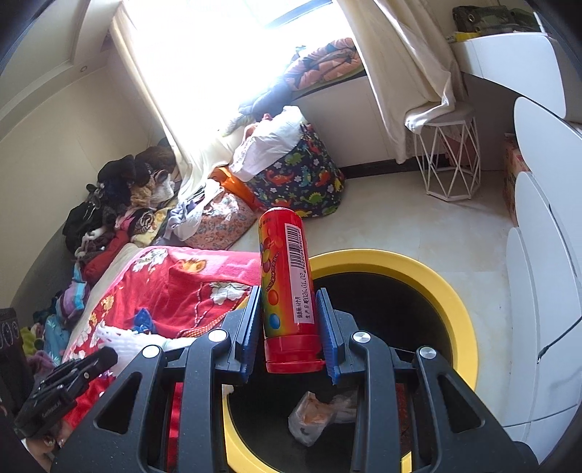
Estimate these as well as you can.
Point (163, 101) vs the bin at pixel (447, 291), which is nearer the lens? Of point (163, 101) and the bin at pixel (447, 291), the shallower in depth is the bin at pixel (447, 291).
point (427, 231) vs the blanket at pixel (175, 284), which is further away When point (427, 231) and the blanket at pixel (175, 284) are compared by camera distance, the farther is point (427, 231).
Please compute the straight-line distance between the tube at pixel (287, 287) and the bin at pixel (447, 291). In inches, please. The distance separating the tube at pixel (287, 287) and the bin at pixel (447, 291) is roughly 6.0 inches.
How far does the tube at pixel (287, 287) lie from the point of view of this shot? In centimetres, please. The distance between the lens and the tube at pixel (287, 287) is 10.5 centimetres.
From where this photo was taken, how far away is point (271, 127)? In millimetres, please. In this image, the depth of point (271, 127) is roughly 1047 millimetres.
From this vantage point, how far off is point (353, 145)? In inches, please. The estimated depth of point (353, 145) from the camera is 49.6 inches.
